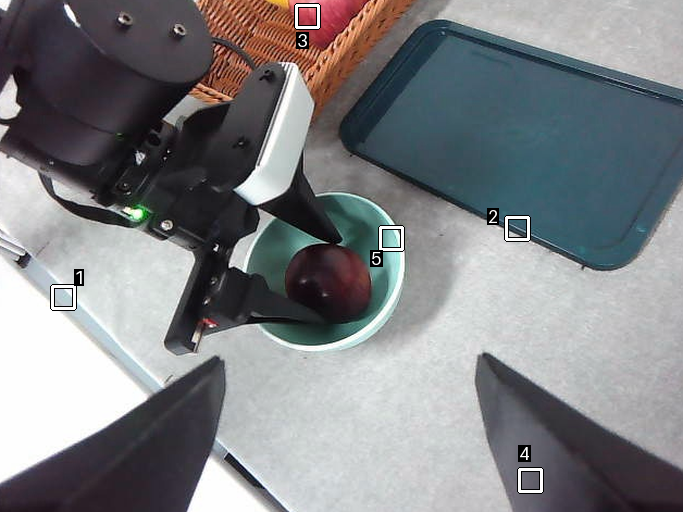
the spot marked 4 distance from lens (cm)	9.3
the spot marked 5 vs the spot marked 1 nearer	spot marked 5
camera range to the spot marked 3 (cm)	43.9
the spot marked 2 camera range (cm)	36.4
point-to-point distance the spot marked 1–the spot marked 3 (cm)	34.9
